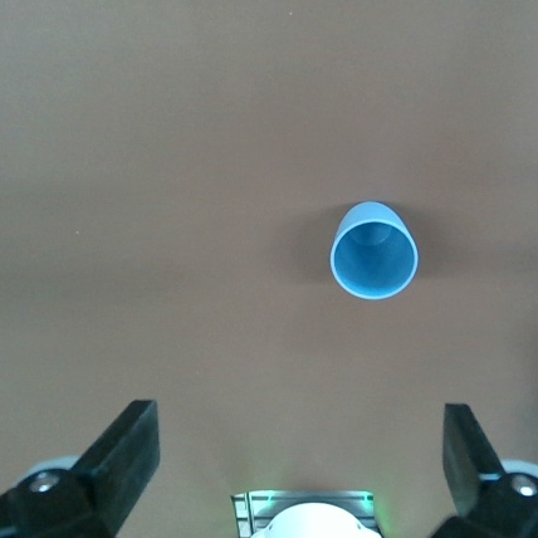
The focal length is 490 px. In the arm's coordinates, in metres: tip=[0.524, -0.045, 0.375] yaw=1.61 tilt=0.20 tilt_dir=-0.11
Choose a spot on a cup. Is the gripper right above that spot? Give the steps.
Cup: pixel (375, 252)
Spot straight below the gripper: (334, 184)
Error right in the image ≈ 0.044 m
Error up in the image ≈ -0.071 m
Image right, in the arm's axes = (cos(yaw), sin(yaw)) = (cos(1.61), sin(1.61)) = (-0.039, 0.999)
Image up, in the arm's axes = (-sin(yaw), cos(yaw)) = (-0.999, -0.039)
Move = error right · image right + error up · image up = 0.044 · (-0.039, 0.999) + (-0.071) · (-0.999, -0.039) = (0.069, 0.047) m
New position = tip + move = (0.524, -0.045) + (0.069, 0.047) = (0.593, 0.002) m
Length of the move = √(0.069² + 0.047²) = 0.083 m
Lined up (within 0.02 m)? 0.083 ≥ 0.02, so no
